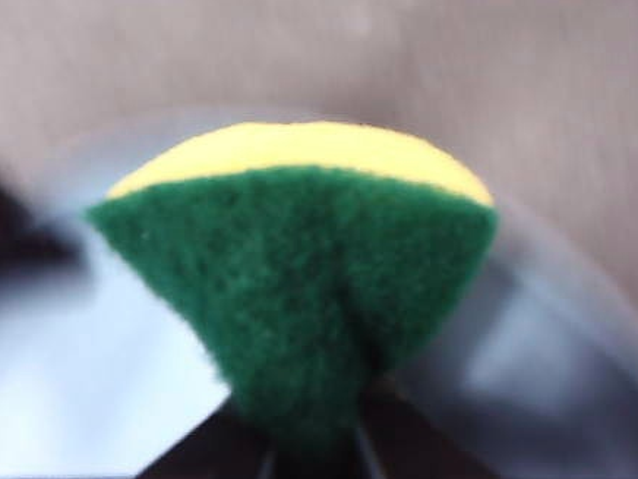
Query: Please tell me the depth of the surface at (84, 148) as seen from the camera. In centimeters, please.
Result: The camera is separated from the surface at (84, 148) by 41.8 centimetres.
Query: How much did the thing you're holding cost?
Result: I can't tell its price from here.
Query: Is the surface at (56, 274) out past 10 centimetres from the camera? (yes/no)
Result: yes
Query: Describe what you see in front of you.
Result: A green and yellow sponge is pinched at its lower end between dark gripper fingers, so it fans out toward the top. Behind it is a blurry, rounded, shiny grey shape on a brownish surface. A dark blurred shape sits at the left edge.
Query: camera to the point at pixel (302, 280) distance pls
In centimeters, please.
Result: From where the picture was taken, the point at pixel (302, 280) is about 8.7 centimetres away.
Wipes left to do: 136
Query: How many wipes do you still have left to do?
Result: I have 136 wipes left to do.
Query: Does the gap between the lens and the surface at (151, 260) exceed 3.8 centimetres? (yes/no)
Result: yes
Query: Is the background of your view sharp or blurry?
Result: The background is quite blurry, while the nearer object in the middle is clearer.
